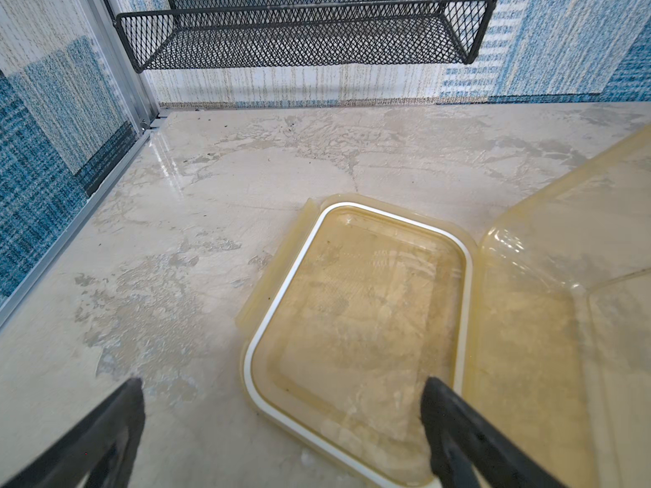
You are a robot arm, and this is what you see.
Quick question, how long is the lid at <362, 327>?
17.9 cm
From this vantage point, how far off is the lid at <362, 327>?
18.3 cm
